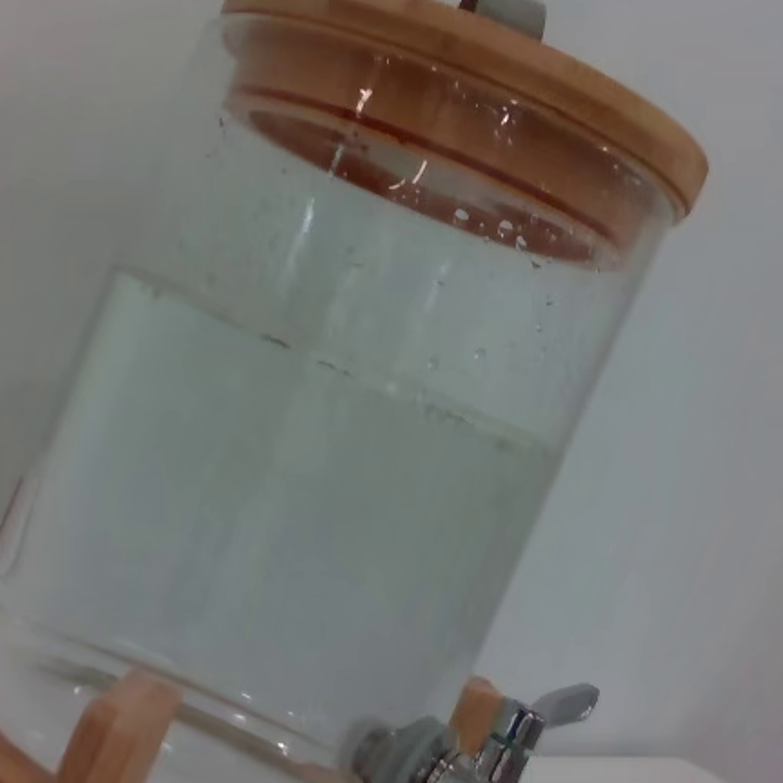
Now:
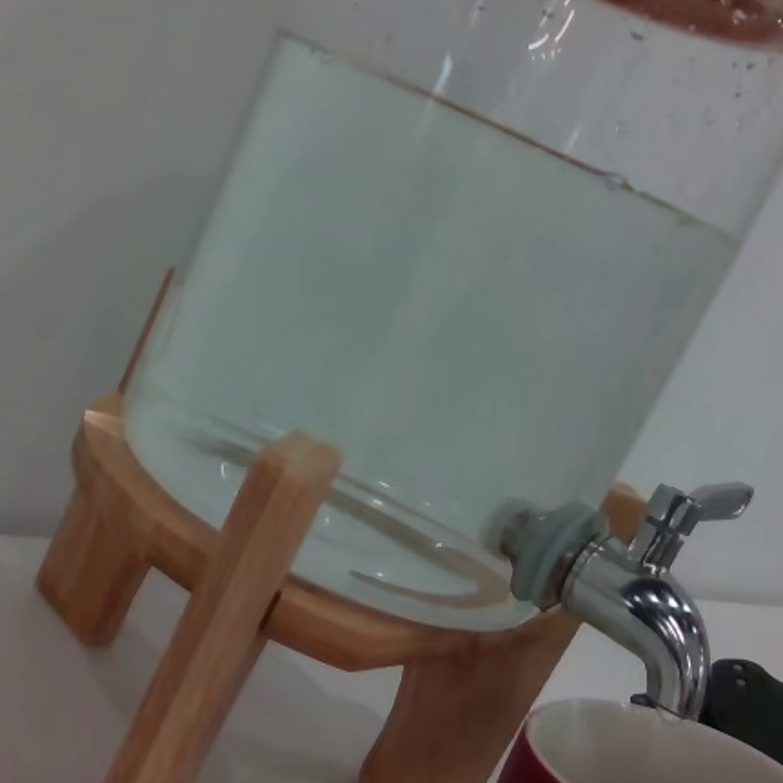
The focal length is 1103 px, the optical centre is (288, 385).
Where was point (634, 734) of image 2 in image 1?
out of view
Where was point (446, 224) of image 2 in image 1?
[278, 450]
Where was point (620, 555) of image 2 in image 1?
[469, 773]
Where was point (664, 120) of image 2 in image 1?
[478, 348]
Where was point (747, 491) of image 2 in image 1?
[592, 692]
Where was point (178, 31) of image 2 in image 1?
[29, 241]
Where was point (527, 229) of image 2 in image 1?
[357, 453]
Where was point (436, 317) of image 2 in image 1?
[275, 540]
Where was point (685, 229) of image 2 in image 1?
[508, 447]
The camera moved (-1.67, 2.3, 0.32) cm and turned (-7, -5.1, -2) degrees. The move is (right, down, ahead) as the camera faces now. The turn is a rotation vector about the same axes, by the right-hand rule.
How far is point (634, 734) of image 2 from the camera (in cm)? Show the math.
In image 1: out of view, so can't triangulate
Estimated depth ≈ 27.5 cm
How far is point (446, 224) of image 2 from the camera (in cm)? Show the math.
In image 1: (278, 450)
Lens distortion: small
Without the rotation = (278, 450) rotated by (7, 5.1, 2) degrees = (377, 316)
Parallax in y = 316 - 224 = 92 px
Pixels from centre = 316 - 385 = -69 px
Depth = (focal length · move down - pixels from centre · move ahead) / parallax = (1103 · 2.3 - (-69) · 0.32) / 92 = (2536.9 - (-22.08)) / 92 = 2558.98 / 92 = 27.8 cm
